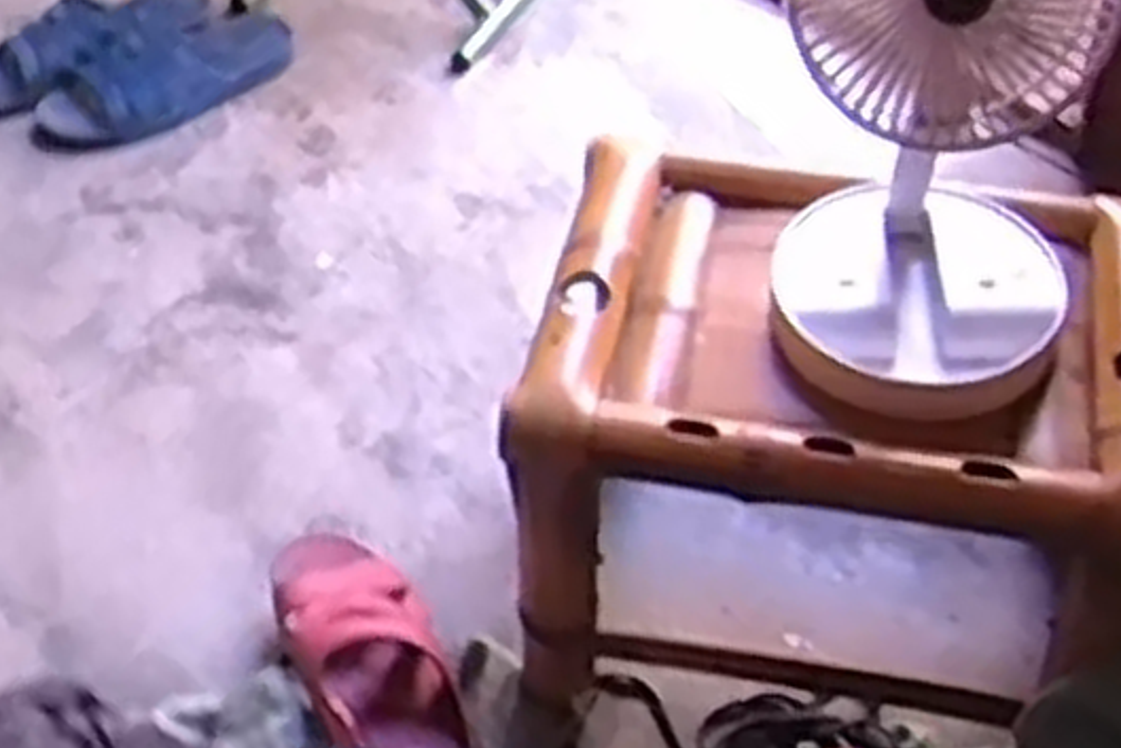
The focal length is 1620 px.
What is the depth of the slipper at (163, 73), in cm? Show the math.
Opposite edges: (32, 130), (291, 31)
True size across the line of sight ≈ 25.6 cm
Apparent size = √((291 − 32)² + (130 − 31)²) = 277 px
Distance = focal length × true size / apparent size = 1620 × 25.6 / 277 = 149.7 cm
